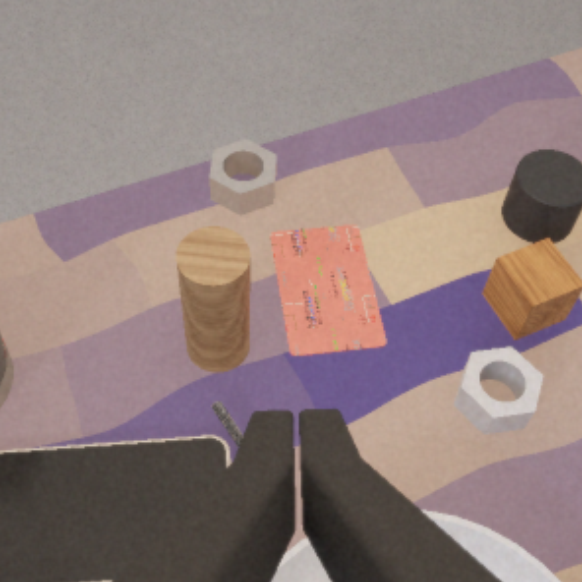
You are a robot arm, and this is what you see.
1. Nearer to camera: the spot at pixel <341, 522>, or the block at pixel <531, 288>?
the spot at pixel <341, 522>
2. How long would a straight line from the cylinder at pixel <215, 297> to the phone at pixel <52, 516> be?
~5.0 inches
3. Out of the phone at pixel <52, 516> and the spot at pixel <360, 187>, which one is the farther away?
the spot at pixel <360, 187>
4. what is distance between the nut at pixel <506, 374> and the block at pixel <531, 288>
~1.9 inches
